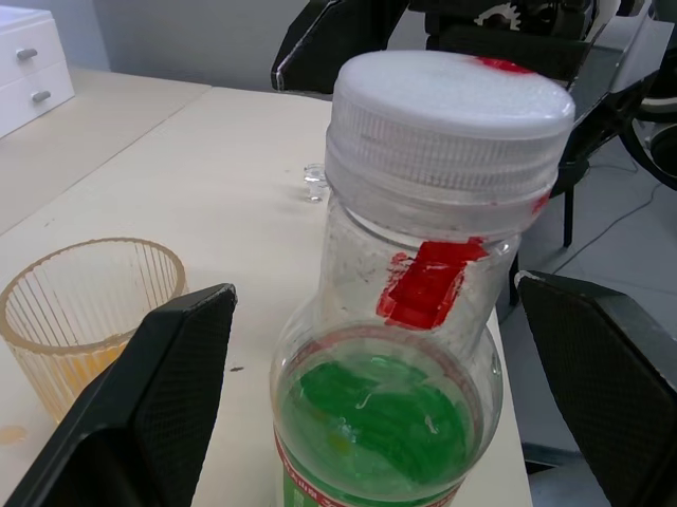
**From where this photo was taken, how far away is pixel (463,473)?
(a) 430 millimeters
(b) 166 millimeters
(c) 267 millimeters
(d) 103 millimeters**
d

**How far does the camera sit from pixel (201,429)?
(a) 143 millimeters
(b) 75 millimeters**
b

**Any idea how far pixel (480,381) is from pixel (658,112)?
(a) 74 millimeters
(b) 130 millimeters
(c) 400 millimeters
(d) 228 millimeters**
d

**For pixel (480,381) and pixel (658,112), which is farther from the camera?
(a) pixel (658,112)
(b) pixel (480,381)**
a

